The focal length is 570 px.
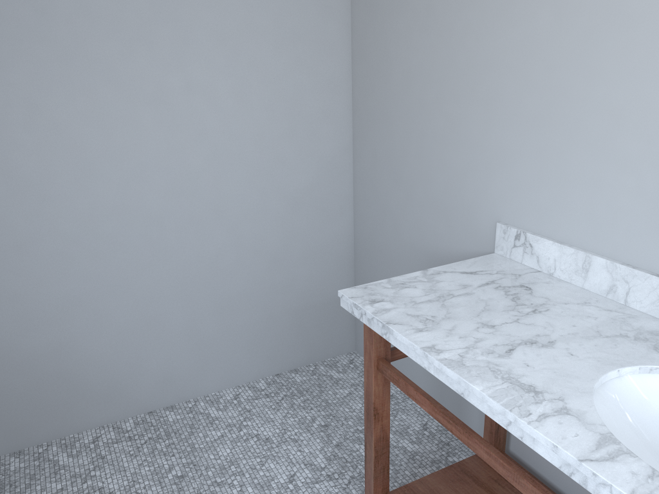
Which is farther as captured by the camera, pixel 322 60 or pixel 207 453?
pixel 322 60

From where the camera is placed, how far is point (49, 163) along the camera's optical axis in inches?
84.4

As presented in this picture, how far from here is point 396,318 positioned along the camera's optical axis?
1515 millimetres

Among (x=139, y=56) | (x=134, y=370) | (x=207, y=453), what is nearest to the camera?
(x=139, y=56)

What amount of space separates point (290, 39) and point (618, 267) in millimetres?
1616

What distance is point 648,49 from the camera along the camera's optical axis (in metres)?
1.39

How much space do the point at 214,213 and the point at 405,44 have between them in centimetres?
107

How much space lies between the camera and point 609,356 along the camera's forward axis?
1.31 m

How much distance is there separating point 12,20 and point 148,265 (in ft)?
3.38

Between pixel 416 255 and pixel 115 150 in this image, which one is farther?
pixel 416 255

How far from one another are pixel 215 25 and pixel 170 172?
618mm

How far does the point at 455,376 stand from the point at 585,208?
71cm

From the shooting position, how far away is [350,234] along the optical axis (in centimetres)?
288

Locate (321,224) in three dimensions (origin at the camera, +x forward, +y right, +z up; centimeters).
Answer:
(278, -4, 11)

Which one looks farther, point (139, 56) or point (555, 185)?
point (139, 56)

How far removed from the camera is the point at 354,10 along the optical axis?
252 centimetres

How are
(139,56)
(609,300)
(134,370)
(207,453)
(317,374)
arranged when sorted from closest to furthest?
(609,300)
(139,56)
(207,453)
(134,370)
(317,374)

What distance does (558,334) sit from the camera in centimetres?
141

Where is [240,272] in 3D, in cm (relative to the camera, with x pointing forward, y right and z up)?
(265, -41, -12)

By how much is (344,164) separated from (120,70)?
108cm

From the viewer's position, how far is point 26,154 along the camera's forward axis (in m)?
2.10

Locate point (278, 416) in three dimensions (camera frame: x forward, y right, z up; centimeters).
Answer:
(257, -23, -76)

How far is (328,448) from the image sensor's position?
7.71ft
